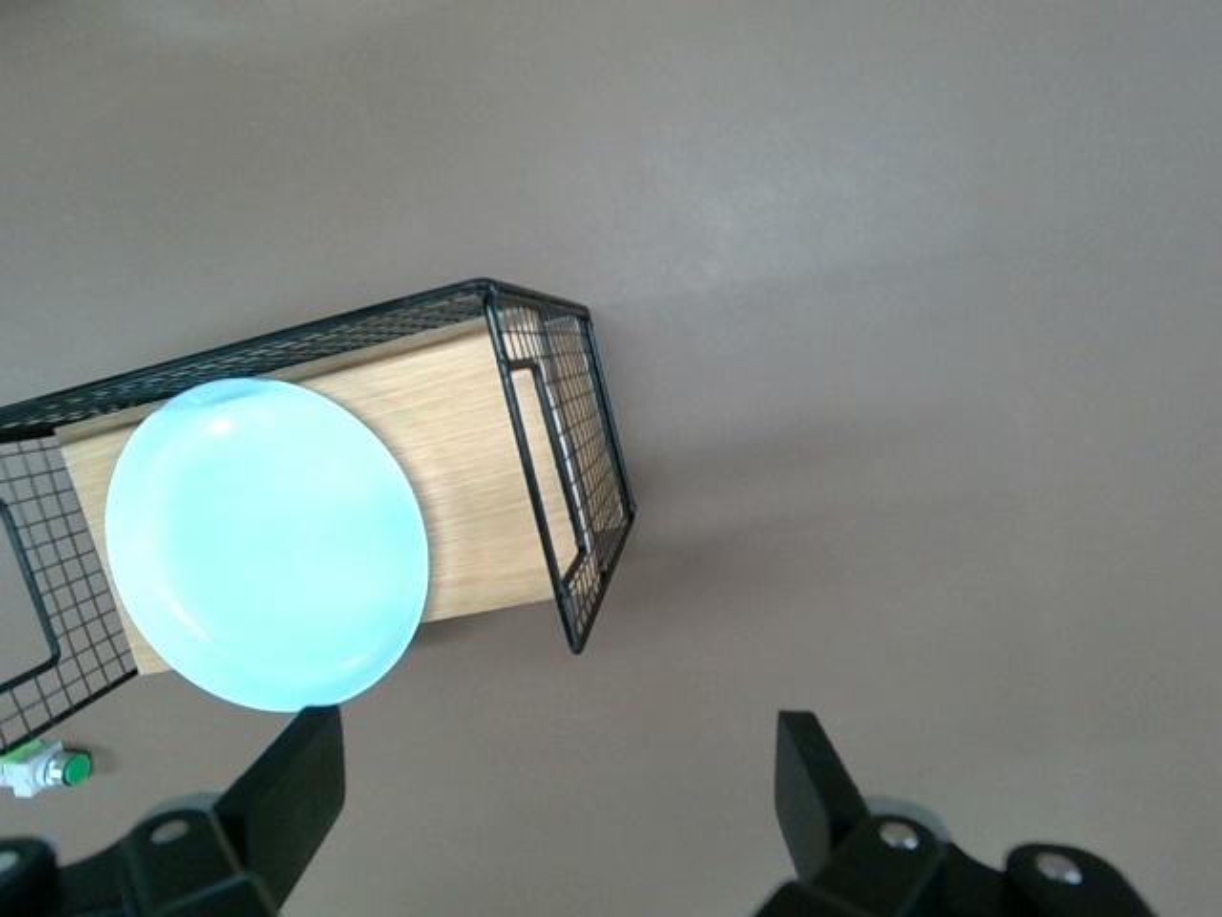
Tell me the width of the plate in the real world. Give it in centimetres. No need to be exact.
around 18 cm
